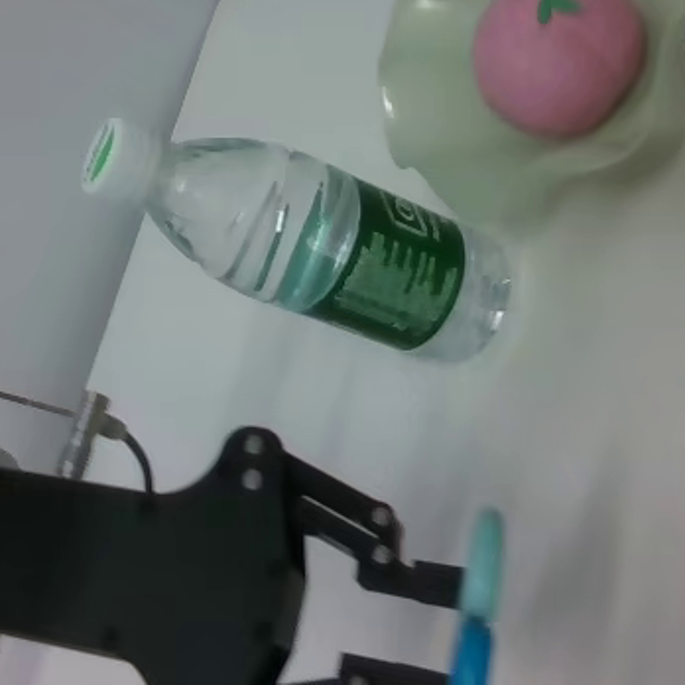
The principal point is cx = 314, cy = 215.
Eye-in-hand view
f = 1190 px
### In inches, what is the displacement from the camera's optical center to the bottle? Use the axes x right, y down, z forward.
(-0.1, 0.3, 17.4)

